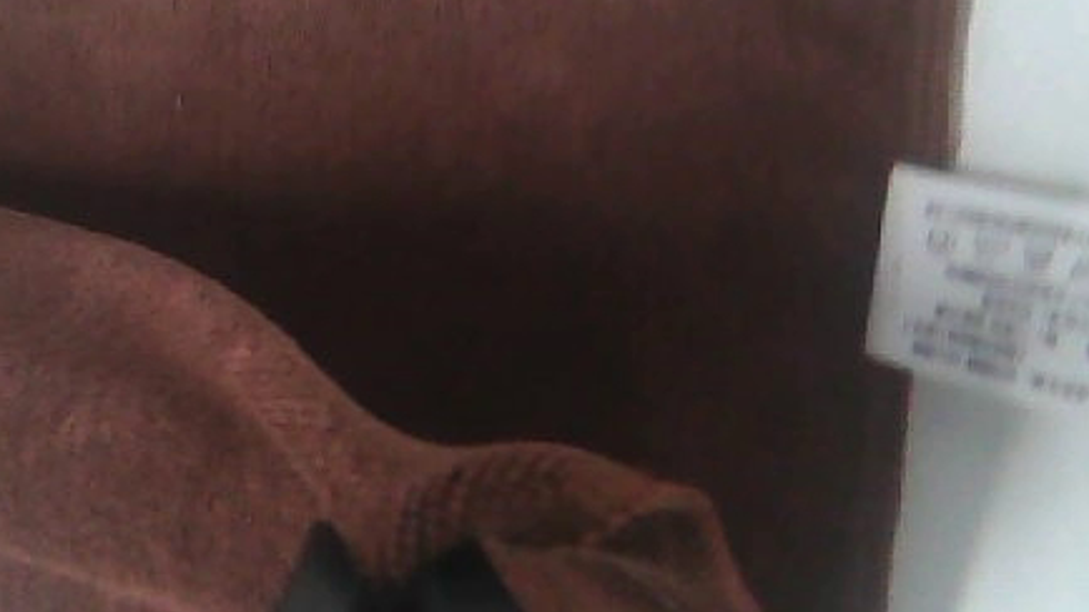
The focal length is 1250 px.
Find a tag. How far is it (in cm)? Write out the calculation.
Pixel: (999, 282)
Opposite edges: (980, 387), (1020, 191)
Span in the image = √((1020 − 980)² + (387 − 191)²) = 200 px
Physical span ≈ 2.7 cm
Distance = focal length × physical span / span in the image = 1250 × 2.7 / 200 = 16.9 cm
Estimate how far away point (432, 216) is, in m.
0.226
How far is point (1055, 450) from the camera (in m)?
0.167
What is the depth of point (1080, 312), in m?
0.164
